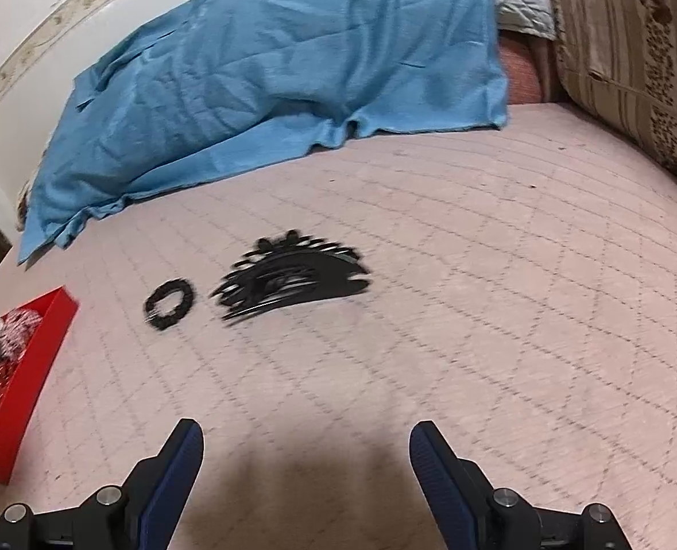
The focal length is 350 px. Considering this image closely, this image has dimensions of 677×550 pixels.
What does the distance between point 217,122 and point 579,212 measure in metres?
0.492

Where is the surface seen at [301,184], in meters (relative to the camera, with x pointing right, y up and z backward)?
(-0.041, 0.104, -0.395)

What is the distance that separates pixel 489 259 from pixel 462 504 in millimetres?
199

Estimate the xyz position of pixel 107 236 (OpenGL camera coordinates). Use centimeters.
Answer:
(-36.1, 7.5, -47.2)

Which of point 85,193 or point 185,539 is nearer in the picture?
point 185,539

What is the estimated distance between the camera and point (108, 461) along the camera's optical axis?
0.173 meters

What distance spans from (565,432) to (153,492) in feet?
0.565

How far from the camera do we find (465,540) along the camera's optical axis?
5.8 cm

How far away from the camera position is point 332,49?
0.432 meters

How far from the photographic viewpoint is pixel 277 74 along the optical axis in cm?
44.8

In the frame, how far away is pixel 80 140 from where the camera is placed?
0.558m

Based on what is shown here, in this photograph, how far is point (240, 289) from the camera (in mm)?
234

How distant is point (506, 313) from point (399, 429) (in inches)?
3.83

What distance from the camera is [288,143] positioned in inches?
19.33

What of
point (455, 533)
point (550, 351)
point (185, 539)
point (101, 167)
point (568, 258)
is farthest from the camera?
point (101, 167)

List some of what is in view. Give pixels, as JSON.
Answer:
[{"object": "hair tie", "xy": [167, 304]}]

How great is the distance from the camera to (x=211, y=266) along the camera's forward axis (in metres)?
0.315

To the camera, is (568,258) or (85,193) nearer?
(568,258)
